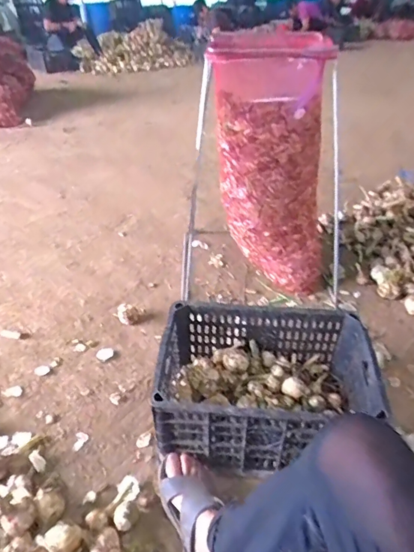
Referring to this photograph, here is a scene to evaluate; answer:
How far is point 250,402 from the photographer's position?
0.933 meters

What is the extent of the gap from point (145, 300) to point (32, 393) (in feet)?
1.423

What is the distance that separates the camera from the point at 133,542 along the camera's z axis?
78.4 cm

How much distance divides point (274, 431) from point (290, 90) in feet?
2.513

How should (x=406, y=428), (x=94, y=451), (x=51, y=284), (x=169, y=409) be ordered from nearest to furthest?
1. (x=169, y=409)
2. (x=94, y=451)
3. (x=406, y=428)
4. (x=51, y=284)

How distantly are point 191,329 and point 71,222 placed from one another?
2.975 feet

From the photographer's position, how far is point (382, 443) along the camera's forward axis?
417mm

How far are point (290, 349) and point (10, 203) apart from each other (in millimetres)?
1439

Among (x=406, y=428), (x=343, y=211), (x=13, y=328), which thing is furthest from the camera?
(x=343, y=211)

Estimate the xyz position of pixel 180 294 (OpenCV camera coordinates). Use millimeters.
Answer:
(-83, 57, 1332)

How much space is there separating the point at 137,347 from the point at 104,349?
90 mm

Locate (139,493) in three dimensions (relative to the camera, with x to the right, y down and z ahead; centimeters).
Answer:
(-13.8, 44.2, 86.6)

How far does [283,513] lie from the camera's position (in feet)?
1.657

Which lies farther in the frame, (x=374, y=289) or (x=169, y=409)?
(x=374, y=289)

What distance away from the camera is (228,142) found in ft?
3.625

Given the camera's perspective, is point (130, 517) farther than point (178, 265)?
No

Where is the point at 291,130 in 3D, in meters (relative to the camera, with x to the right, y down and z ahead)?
(0.212, -0.365, 1.074)

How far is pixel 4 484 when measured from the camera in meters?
0.877

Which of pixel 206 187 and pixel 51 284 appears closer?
pixel 51 284

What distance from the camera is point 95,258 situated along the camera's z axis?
153.7cm

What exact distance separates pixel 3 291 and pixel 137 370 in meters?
0.583

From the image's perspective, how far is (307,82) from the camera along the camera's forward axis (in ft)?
3.180

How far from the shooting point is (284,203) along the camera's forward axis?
1.174 m
